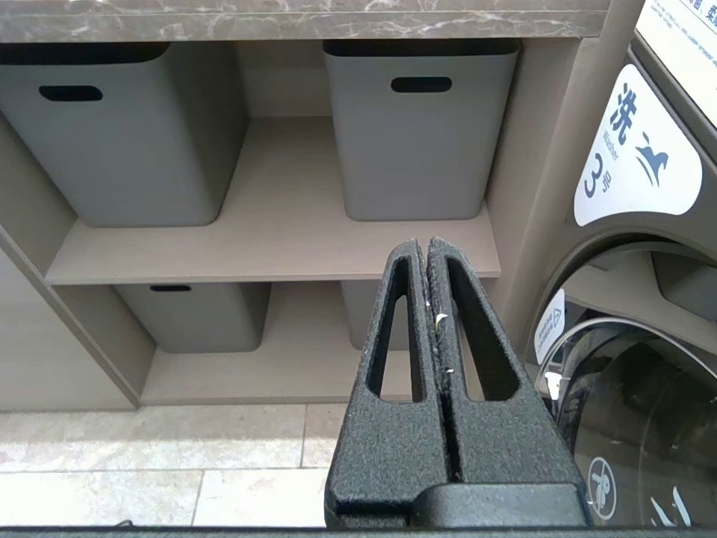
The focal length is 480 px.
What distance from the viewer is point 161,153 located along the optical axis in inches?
28.01

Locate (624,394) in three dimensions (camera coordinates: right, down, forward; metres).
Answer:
(0.225, 0.107, 0.396)

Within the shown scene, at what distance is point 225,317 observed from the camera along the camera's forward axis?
102.0 centimetres

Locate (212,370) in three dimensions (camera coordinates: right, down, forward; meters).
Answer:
(-0.328, 0.228, 1.112)

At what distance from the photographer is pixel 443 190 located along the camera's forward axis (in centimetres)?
76.3

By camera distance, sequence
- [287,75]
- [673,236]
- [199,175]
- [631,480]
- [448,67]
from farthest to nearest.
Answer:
[287,75] > [199,175] > [448,67] > [631,480] > [673,236]

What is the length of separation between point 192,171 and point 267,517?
0.654 meters

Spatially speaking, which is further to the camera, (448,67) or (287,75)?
(287,75)

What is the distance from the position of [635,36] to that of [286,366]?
36.93 inches

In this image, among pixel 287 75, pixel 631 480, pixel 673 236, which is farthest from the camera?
pixel 287 75

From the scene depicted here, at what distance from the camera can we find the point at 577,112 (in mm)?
478

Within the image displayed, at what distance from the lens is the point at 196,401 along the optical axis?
1.084m

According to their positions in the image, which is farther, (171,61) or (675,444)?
(171,61)

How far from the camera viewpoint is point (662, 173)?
30.8 centimetres

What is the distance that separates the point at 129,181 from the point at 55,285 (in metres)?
0.203

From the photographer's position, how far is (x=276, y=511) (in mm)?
945

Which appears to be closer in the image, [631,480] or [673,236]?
[673,236]

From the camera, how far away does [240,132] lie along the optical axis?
3.151ft

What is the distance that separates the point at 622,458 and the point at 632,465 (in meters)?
0.015

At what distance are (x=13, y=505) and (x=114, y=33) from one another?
97.2 centimetres

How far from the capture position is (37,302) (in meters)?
0.789

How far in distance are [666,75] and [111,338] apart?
97.3 centimetres

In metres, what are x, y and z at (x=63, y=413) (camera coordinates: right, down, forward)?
(-0.645, 0.317, 1.092)
